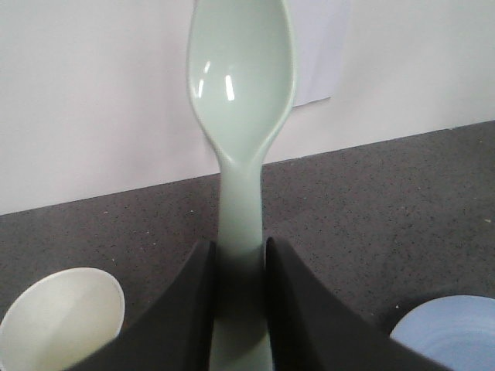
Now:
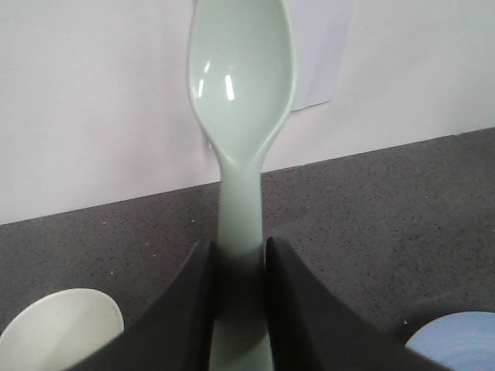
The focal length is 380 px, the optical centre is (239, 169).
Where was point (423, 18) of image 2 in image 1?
[416, 13]
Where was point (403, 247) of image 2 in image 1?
[396, 236]
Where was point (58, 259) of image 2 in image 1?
[61, 246]
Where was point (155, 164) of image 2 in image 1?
[156, 155]
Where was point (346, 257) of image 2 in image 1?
[341, 245]
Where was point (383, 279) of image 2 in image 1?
[376, 266]
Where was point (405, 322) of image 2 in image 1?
[397, 306]
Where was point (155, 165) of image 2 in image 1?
[156, 156]
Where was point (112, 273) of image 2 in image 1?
[113, 259]
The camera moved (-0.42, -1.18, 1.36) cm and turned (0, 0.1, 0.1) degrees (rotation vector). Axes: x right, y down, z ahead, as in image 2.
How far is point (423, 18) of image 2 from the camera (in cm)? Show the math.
Match in image 1: (416, 13)
Lens distortion: small
Corrected for the turn = (416, 13) rotated by (0, -0.1, -0.1) degrees = (415, 13)
Parallax in x = 415 − 423 = -8 px, too small to triangulate
Estimated depth ≈ 48.5 cm
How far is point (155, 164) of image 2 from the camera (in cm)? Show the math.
Match in image 1: (156, 155)
Lens distortion: small
Corrected for the turn = (156, 155) rotated by (0, -0.1, -0.1) degrees = (155, 155)
Parallax in y = 155 − 164 = -9 px, too small to triangulate
Estimated depth ≈ 52.3 cm
